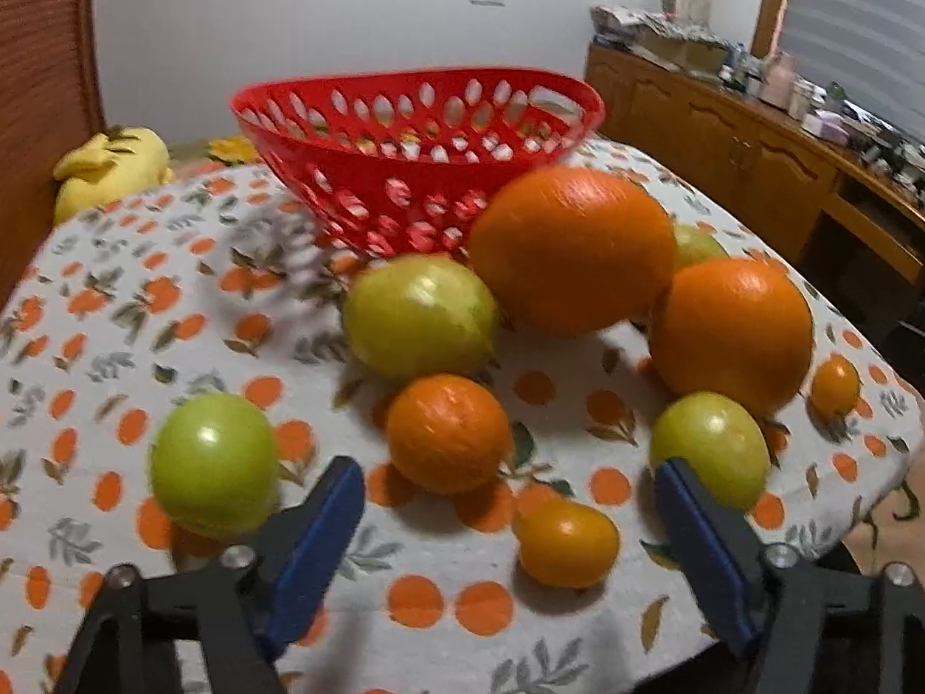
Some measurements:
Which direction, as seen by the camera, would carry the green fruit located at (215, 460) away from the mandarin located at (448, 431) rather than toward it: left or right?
Left
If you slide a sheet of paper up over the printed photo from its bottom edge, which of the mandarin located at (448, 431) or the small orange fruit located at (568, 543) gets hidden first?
The small orange fruit
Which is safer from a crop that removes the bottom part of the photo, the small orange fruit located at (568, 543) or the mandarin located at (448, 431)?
The mandarin
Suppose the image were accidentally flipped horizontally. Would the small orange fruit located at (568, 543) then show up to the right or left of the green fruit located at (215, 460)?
Left
